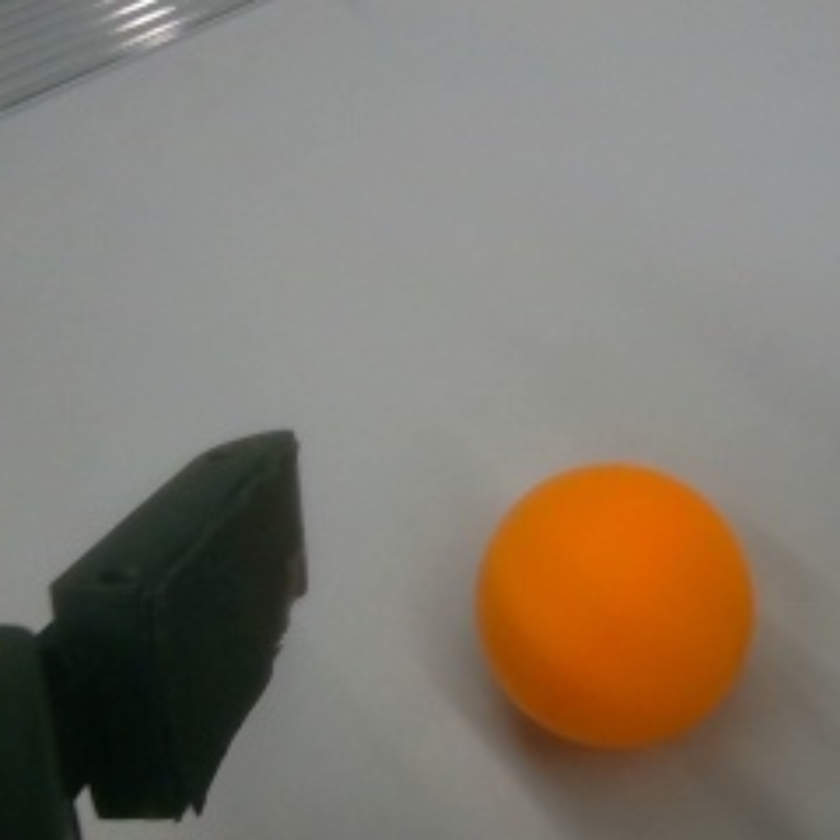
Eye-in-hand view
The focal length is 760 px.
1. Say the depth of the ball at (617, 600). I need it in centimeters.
around 10.0 cm
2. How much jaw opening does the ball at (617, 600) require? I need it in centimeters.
around 3.8 cm
